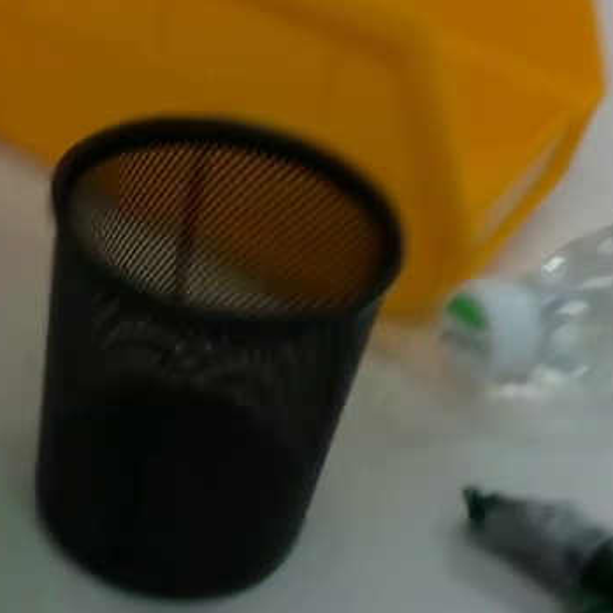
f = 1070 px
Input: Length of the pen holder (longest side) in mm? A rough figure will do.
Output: 125 mm
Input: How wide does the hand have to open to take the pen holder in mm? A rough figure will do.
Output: 73 mm
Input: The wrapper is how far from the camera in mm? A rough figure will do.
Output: 290 mm
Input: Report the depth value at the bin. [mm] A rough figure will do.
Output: 336 mm
